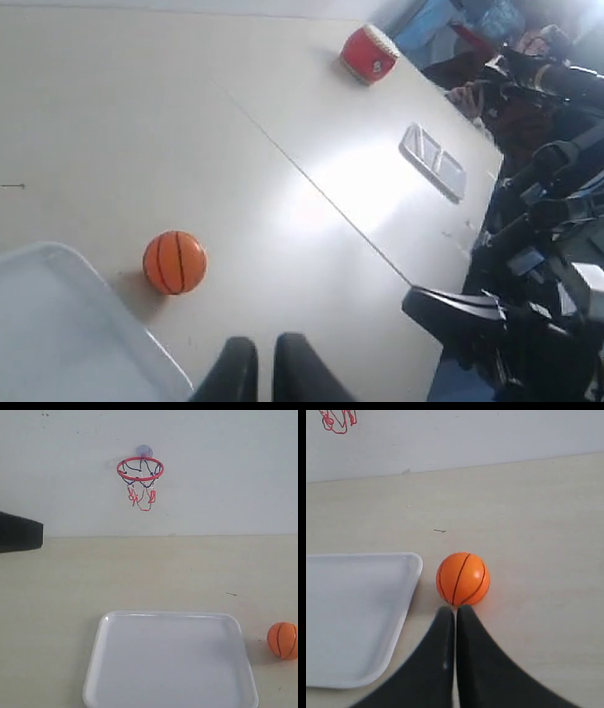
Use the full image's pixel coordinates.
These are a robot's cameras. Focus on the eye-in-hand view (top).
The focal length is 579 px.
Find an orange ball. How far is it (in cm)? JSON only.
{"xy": [175, 261], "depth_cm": 51.6}
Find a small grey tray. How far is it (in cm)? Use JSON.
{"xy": [433, 160], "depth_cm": 135.2}
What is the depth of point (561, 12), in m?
2.60
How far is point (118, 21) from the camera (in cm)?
84.2
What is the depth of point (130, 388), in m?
0.46
